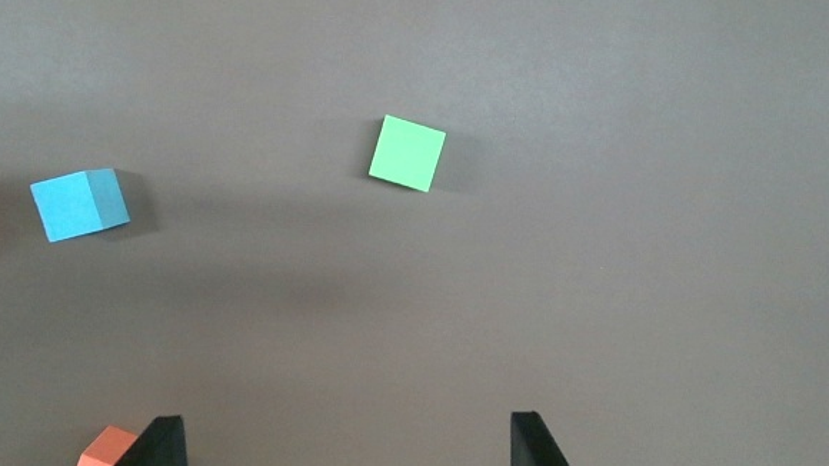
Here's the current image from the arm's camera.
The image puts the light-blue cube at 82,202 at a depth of 55 centimeters.
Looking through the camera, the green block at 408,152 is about 53 centimeters away.
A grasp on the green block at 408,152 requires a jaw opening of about 6 centimeters.
